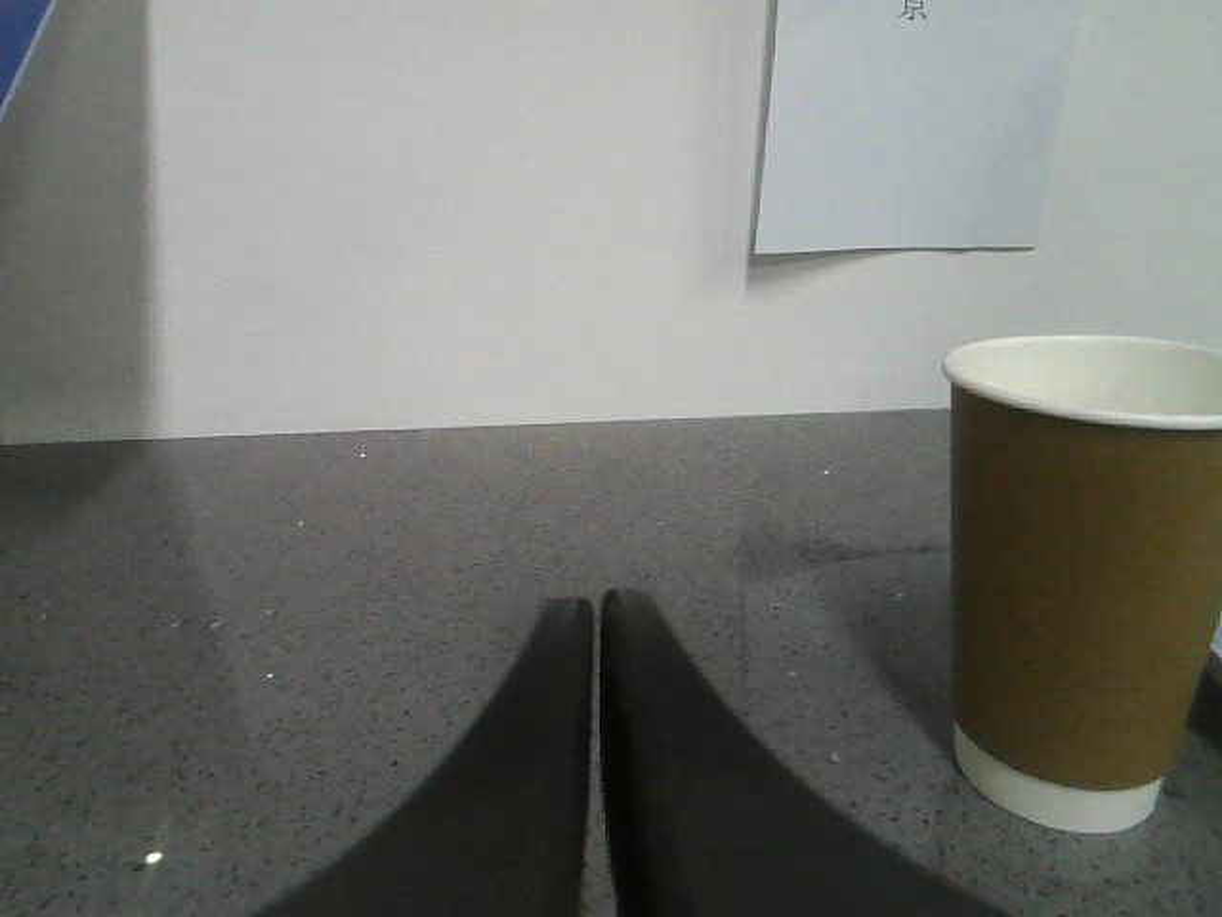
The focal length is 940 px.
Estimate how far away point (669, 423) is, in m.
0.644
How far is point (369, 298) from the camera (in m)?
0.629
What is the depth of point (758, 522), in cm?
48.5
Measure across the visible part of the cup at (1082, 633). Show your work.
Real size: about 14.9 cm
Endpoints: (1082, 337), (1082, 831)
Size in the image = 831 - 337 = 494 px
